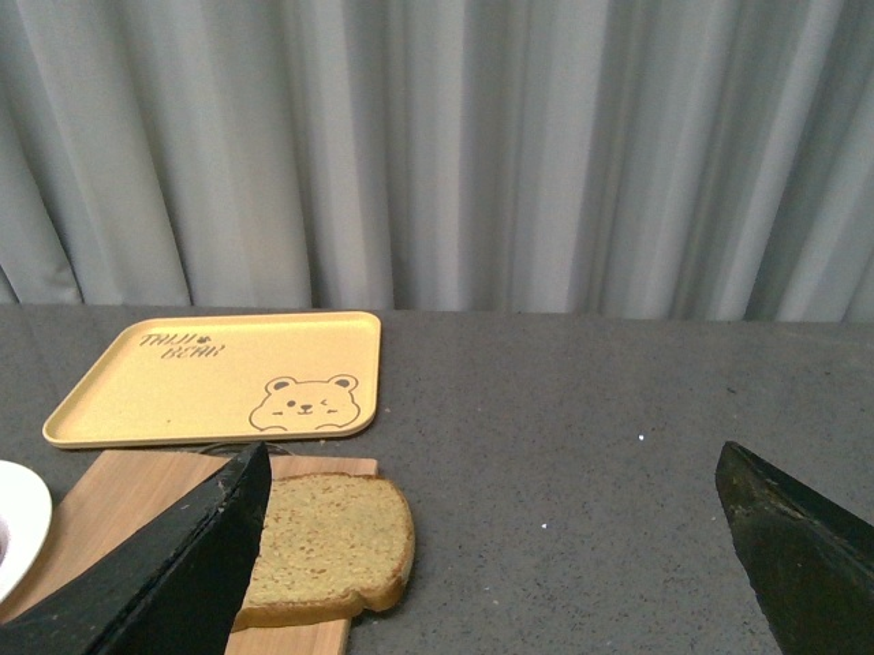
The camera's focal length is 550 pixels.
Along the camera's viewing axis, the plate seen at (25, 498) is 40 cm out.
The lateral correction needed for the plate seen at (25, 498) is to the left.
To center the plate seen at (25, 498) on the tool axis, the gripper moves 32 cm to the left and 24 cm down.
